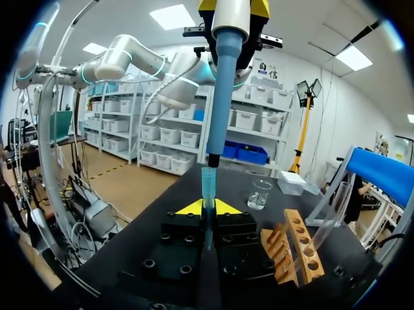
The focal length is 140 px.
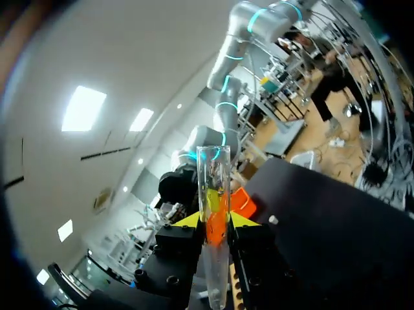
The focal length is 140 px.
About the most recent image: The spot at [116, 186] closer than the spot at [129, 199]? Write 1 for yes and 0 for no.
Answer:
1
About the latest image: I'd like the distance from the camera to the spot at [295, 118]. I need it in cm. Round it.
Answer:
239 cm
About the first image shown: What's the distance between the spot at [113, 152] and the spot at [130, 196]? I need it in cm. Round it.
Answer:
154 cm
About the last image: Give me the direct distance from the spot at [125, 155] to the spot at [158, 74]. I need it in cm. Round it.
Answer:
225 cm
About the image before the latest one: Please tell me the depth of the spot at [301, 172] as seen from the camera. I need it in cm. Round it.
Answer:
211 cm
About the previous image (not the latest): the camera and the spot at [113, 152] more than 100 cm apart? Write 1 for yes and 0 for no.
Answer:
1
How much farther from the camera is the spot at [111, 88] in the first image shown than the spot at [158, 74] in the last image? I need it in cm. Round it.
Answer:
32 cm
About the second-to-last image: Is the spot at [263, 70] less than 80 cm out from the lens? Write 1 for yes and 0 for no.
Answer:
0
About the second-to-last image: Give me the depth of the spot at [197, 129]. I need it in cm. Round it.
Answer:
239 cm
